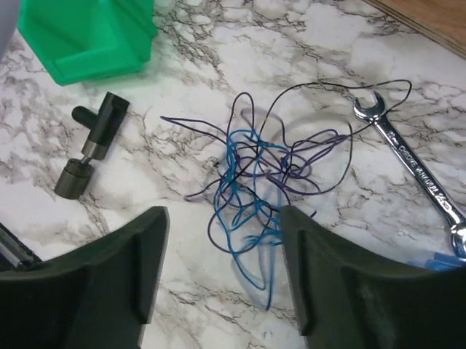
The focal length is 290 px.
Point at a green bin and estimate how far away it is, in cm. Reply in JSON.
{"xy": [83, 40], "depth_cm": 35.8}
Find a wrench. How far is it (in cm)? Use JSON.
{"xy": [374, 115], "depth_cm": 23.2}
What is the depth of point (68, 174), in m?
0.310
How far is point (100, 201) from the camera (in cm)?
32.6
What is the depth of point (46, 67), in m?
0.319
